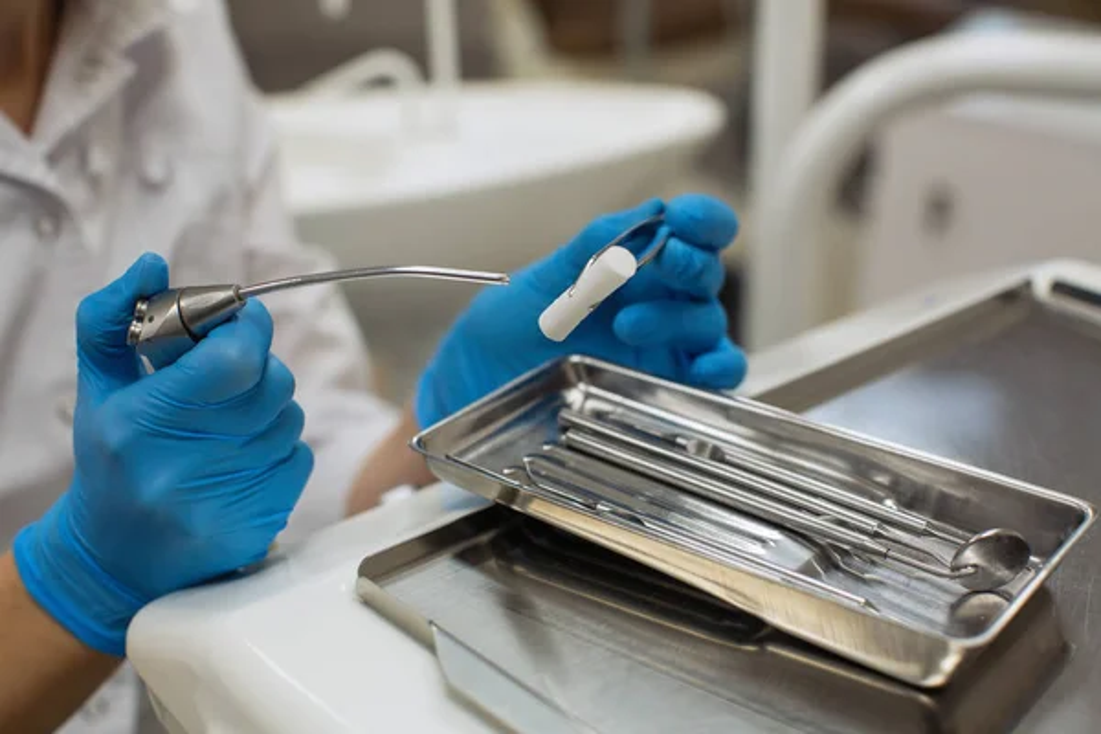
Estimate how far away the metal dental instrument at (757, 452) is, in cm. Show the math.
Endpoints: (565, 395), (912, 515)
Actual span ≈ 15.3 cm
Span in the image = √((912 - 565)² + (515 - 395)²) = 367 px
Focal length ≈ 1010 px
Distance from the camera = focal length × actual span / span in the image = 1010 × 15.3 / 367 = 42.1 cm
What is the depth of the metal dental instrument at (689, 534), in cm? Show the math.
Endpoints: (504, 469), (876, 607)
Actual span ≈ 14.6 cm
Span in the image = √((876 - 504)² + (607 - 469)²) = 397 px
Distance from the camera = focal length × actual span / span in the image = 1010 × 14.6 / 397 = 37.1 cm
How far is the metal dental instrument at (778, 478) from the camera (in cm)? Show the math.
Endpoints: (572, 413), (957, 545)
Actual span ≈ 15.7 cm
Span in the image = √((957 - 572)² + (545 - 413)²) = 407 px
Distance from the camera = focal length × actual span / span in the image = 1010 × 15.7 / 407 = 39.0 cm
